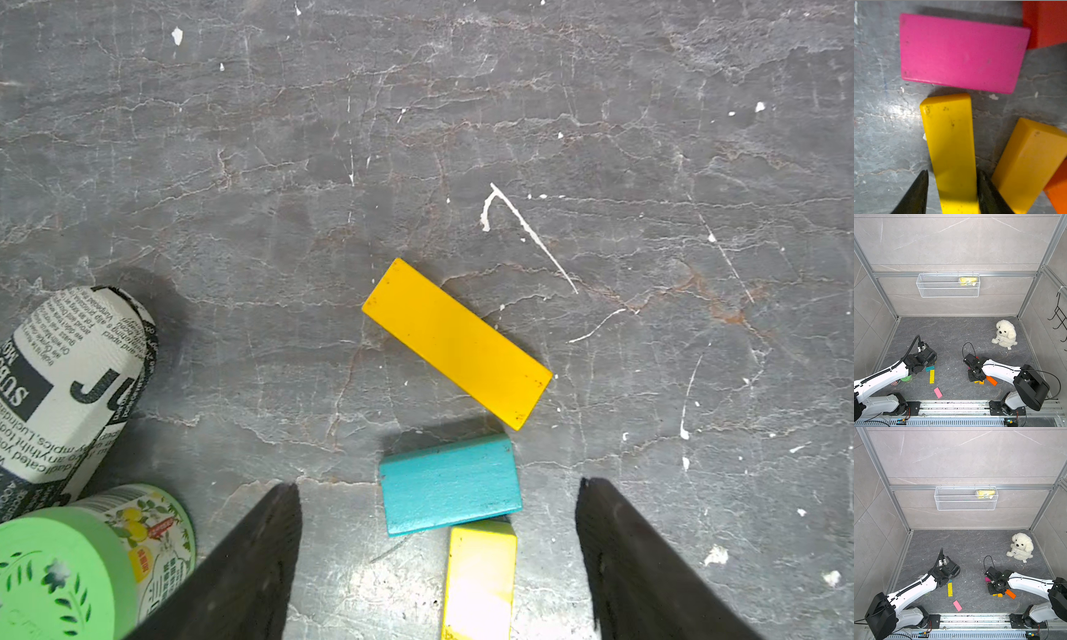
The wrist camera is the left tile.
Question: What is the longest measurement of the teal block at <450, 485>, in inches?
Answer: 2.4in

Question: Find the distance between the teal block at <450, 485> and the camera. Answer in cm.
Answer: 18.5cm

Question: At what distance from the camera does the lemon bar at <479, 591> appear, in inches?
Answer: 7.0in

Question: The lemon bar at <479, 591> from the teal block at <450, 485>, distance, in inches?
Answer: 1.7in

